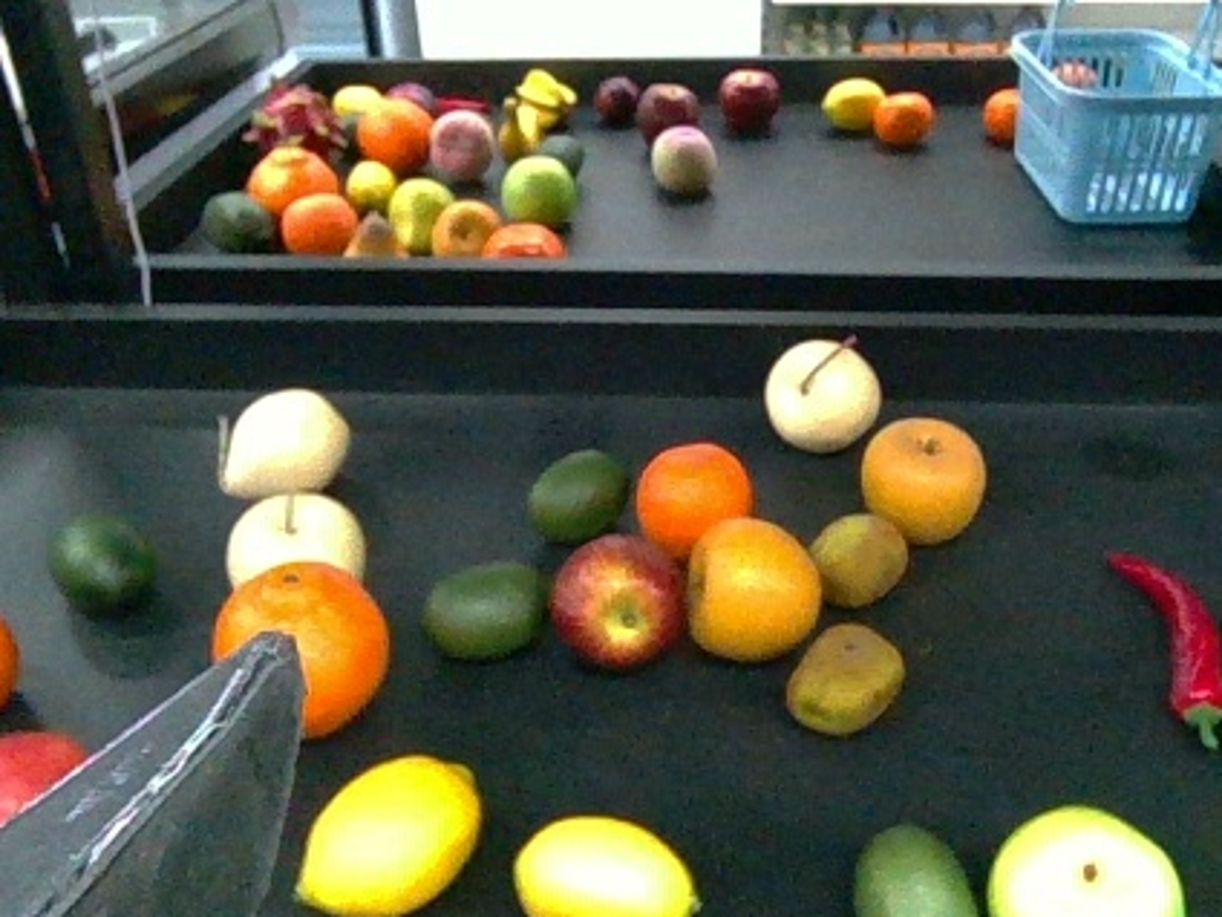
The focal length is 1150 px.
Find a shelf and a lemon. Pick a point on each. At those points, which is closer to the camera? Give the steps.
Shelf: pixel (1038, 583), depth ≈ 76.1 cm
Lemon: pixel (609, 883), depth ≈ 52.4 cm
Compare the depths: 52.4 < 76.1
Answer: lemon
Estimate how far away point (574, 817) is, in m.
0.605
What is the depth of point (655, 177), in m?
1.505
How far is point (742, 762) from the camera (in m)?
0.635
